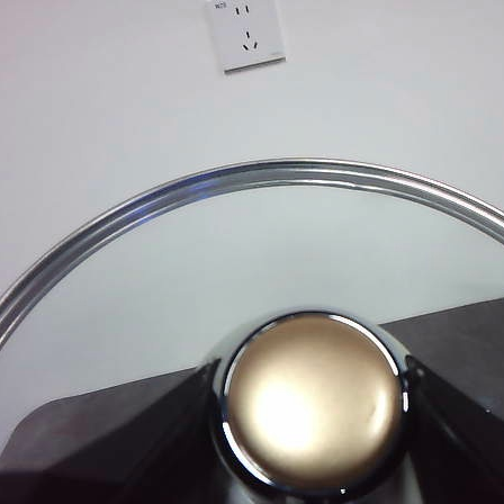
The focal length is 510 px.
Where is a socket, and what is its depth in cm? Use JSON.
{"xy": [244, 33], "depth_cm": 72.3}
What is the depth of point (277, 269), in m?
0.818
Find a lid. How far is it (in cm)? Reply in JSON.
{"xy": [281, 181], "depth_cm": 27.7}
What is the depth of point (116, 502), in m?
0.070
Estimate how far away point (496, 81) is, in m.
0.774
